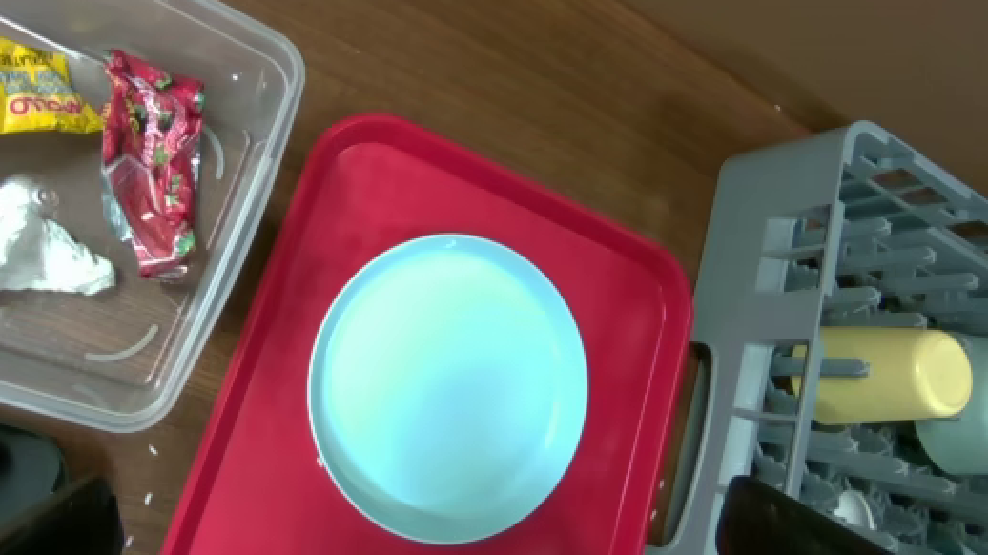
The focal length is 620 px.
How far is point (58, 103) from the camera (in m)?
0.303
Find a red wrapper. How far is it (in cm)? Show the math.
Location: (153, 109)
Edges: (145, 276), (154, 67)
Size in the image = sqrt((154 - 145)^2 + (276 - 67)^2) = 209 px
Physical size: about 10.9 cm
Depth = focal length * physical size / size in the image = 620 * 10.9 / 209 = 32.3 cm
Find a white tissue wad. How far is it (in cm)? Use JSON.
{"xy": [10, 250], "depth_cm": 30.0}
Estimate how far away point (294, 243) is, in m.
0.366
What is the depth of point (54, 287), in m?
0.314
